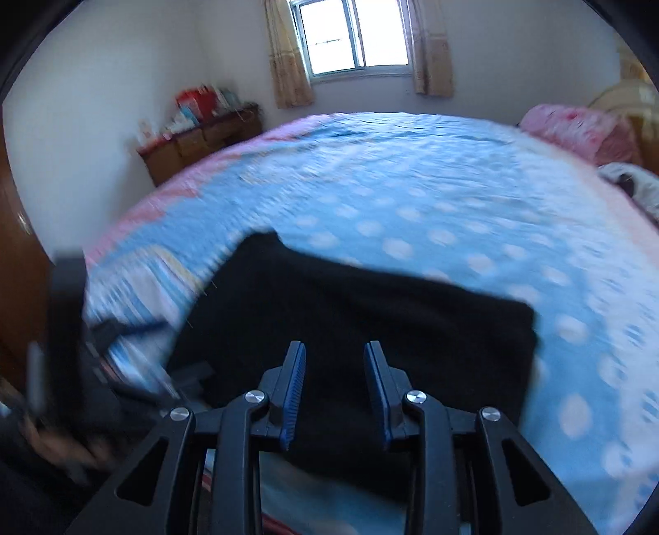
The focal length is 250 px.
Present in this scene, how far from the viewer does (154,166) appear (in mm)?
1619

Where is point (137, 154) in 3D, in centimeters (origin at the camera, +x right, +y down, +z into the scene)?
(-173.1, -115.2, 153.0)

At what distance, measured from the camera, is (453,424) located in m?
0.064

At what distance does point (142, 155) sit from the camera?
5.119 ft

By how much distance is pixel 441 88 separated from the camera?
142.0cm

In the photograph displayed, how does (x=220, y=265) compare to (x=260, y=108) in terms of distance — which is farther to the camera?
(x=260, y=108)

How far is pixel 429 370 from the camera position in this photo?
0.144 meters

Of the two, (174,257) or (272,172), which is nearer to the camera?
(174,257)

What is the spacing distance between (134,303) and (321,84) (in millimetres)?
2442

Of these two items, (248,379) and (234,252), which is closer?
(248,379)

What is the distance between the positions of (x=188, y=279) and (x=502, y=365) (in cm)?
33.1

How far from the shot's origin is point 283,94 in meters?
1.877

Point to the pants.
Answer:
[363, 324]

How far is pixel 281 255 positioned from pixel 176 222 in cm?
33.6

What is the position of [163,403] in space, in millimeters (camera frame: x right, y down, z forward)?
(-106, 76, 120)

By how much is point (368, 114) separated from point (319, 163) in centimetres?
94.2

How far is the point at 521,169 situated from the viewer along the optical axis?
1.311ft

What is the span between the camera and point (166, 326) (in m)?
0.223
